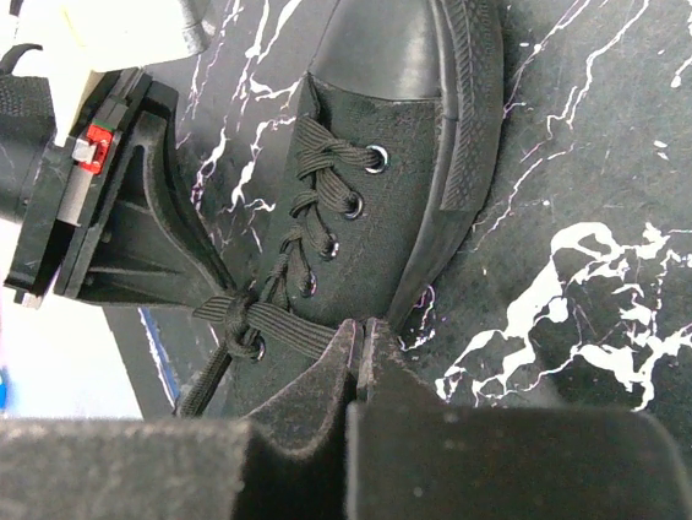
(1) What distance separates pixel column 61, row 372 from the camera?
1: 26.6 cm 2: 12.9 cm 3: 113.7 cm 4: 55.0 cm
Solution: 4
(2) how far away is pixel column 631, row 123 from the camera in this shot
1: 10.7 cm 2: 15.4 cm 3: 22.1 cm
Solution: 2
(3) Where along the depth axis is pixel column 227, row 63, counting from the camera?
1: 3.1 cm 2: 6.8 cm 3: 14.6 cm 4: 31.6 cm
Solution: 4
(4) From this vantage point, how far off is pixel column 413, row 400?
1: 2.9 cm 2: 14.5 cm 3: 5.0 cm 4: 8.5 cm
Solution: 4
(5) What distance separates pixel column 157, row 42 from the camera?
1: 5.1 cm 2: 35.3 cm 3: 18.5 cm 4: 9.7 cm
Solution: 3
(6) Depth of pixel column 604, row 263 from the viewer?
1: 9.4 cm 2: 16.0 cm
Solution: 2
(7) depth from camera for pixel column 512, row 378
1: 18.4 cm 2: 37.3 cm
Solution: 1
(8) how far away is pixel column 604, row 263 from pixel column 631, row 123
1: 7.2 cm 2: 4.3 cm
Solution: 2
